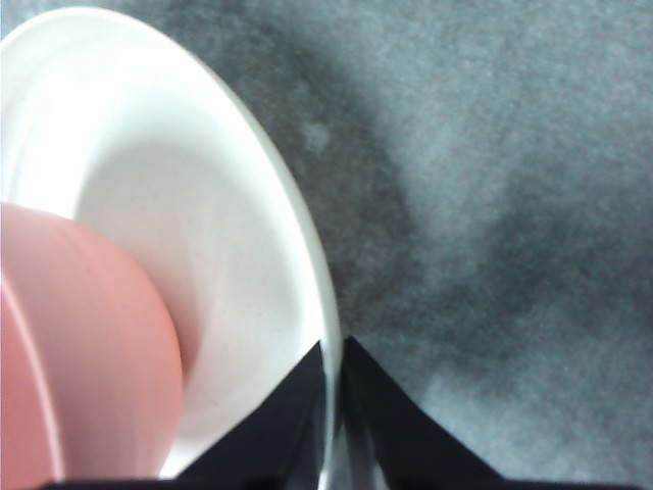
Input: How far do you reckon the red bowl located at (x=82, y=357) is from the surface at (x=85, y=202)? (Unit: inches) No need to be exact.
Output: 4 in.
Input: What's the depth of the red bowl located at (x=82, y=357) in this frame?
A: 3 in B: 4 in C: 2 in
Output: B
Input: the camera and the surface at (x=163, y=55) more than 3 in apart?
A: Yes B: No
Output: A
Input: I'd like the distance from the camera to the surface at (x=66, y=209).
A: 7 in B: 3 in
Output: A
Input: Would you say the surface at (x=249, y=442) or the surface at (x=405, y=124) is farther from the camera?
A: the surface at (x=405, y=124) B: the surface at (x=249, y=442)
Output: A
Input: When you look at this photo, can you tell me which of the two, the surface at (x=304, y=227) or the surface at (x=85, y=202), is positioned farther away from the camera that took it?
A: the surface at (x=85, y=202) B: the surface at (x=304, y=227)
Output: A
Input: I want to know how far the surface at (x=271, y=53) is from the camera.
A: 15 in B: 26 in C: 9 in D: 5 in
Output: D
